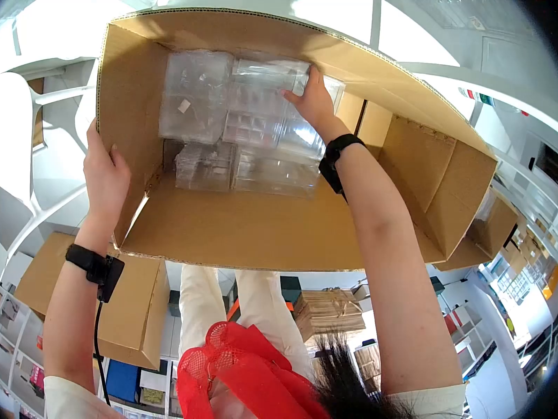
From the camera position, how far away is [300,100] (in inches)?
14.35

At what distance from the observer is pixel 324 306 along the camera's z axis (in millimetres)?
1168

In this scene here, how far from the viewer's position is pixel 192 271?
65.9 cm

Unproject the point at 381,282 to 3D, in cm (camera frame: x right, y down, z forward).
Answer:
(10.5, 7.3, 19.2)

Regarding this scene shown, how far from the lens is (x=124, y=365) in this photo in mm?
652

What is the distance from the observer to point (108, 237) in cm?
20.4

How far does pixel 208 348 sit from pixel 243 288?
0.183 meters

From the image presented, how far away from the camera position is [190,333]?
0.445 meters

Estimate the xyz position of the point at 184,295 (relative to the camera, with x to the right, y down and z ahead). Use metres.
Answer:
(-0.278, 0.260, 0.561)

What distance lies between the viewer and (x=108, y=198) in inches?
7.80

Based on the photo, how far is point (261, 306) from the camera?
0.445 m

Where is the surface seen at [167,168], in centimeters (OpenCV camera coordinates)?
(-29.5, -11.0, 51.0)

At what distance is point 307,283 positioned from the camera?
1.279 metres

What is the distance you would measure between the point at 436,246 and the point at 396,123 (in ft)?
1.679

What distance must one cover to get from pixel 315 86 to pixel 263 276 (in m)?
0.440
